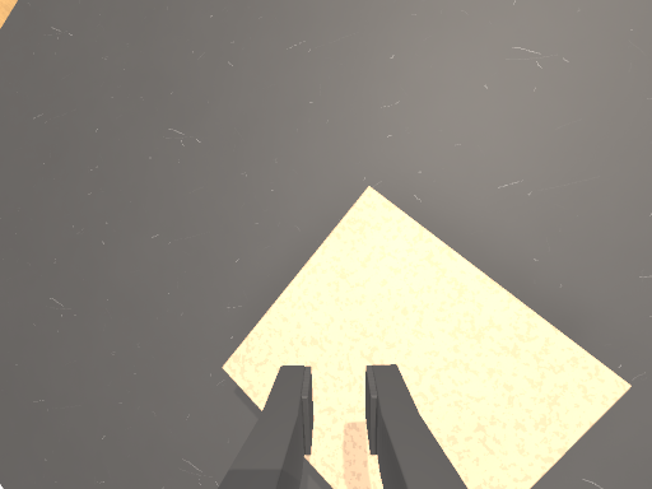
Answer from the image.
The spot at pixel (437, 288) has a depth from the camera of 172 mm.
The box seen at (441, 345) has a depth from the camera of 169 mm.
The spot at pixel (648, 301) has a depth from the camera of 189 mm.
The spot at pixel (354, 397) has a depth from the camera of 178 mm.
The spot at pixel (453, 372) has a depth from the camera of 167 mm.
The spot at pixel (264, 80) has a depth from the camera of 262 mm.
